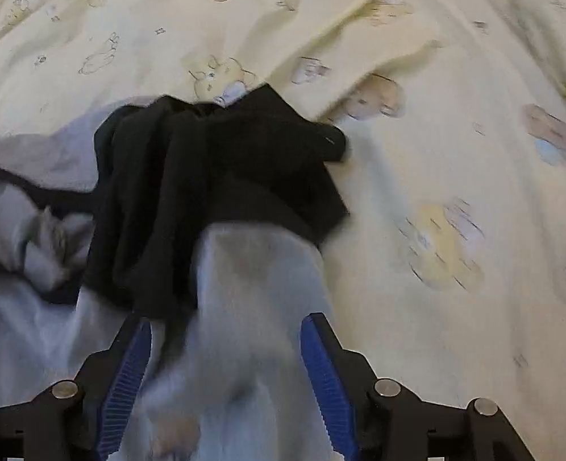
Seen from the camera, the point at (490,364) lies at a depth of 16.0 cm.
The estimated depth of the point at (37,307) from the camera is 16.6 cm.
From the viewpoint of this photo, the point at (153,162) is 15.2 cm away.
